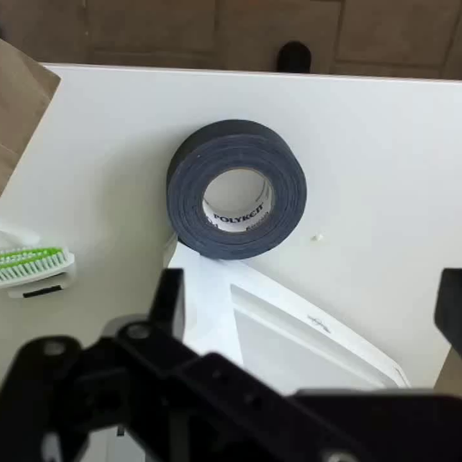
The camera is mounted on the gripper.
The width of the tape at pixel (233, 145) is 15 cm.
